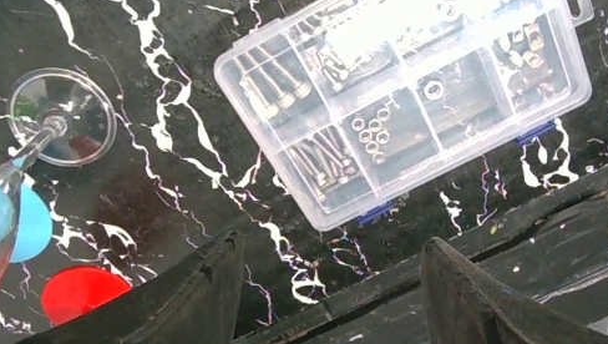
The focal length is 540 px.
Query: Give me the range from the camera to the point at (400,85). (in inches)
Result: 13.1 in
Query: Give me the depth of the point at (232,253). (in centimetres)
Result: 13.7 cm
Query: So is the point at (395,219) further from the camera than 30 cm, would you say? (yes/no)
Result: yes
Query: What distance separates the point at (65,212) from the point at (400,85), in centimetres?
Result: 25.8 cm
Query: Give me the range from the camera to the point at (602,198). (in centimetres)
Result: 41.9 cm
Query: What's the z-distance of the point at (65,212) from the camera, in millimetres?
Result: 403 mm
